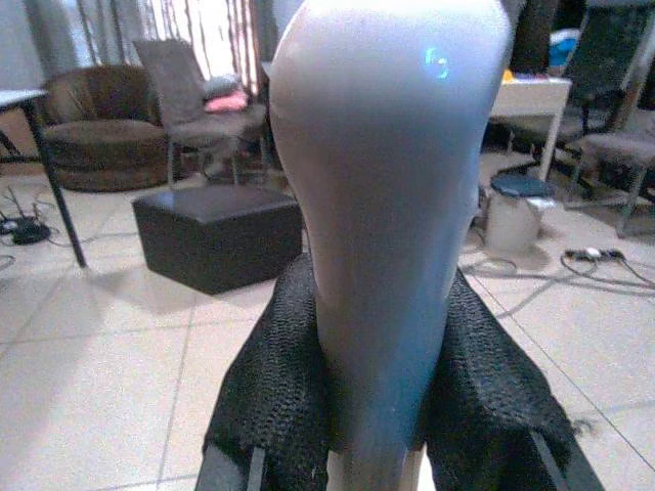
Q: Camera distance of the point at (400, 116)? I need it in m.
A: Close to 0.065 meters.
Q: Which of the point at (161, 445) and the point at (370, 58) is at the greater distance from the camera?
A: The point at (161, 445) is the farther one.
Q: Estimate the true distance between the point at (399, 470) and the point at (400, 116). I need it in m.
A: My estimate is 0.065 meters.
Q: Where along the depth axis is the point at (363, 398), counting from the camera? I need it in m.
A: I'd say 0.063 meters.
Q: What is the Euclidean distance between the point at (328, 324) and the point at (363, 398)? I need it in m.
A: It's about 0.012 meters.
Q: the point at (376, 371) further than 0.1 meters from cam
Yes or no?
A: no
